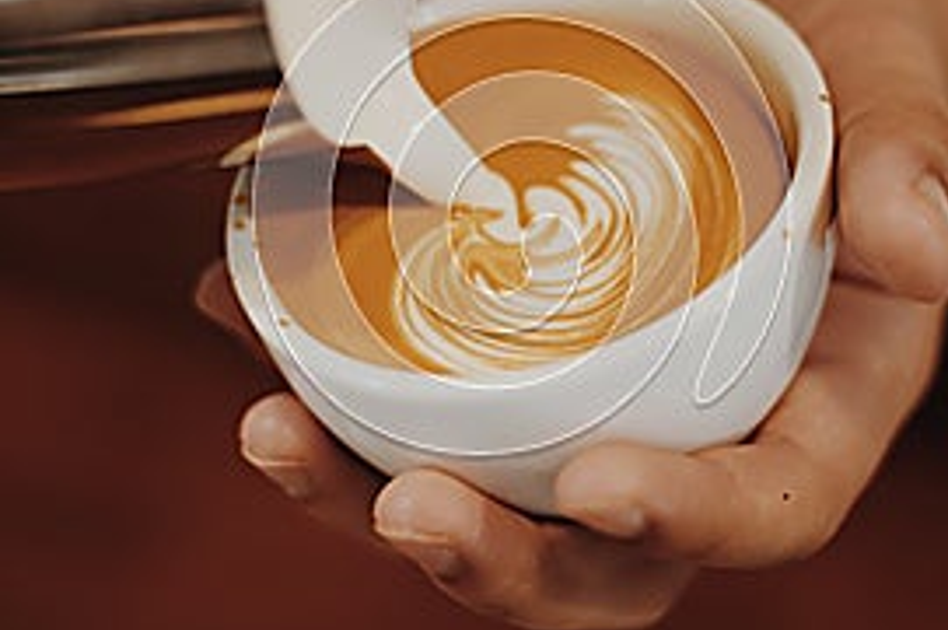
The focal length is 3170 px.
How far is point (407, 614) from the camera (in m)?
0.666
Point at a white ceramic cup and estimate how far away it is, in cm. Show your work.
Pixel: (627, 369)
Opposite edges: (383, 467), (816, 68)
Size in the image = √((816 − 383)² + (467 − 68)²) = 589 px
True size ≈ 9.8 cm
Depth = focal length × true size ÷ size in the image = 3170 × 9.8 ÷ 589 = 52.7 cm
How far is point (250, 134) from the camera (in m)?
0.550
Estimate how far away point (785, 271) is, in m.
0.523
